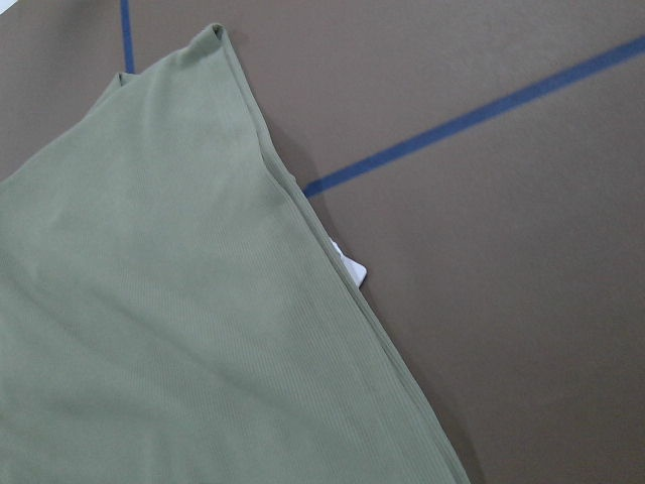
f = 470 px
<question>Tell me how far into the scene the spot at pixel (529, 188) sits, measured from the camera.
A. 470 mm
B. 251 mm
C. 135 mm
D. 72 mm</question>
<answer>B. 251 mm</answer>
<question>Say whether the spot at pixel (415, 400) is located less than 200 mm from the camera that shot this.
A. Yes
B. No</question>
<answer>B. No</answer>
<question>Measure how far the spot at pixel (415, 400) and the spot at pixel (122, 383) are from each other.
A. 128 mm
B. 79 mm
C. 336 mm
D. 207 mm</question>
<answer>D. 207 mm</answer>
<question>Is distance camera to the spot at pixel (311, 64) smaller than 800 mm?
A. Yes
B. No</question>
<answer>A. Yes</answer>
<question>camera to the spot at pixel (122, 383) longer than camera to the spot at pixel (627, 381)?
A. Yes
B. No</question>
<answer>A. Yes</answer>
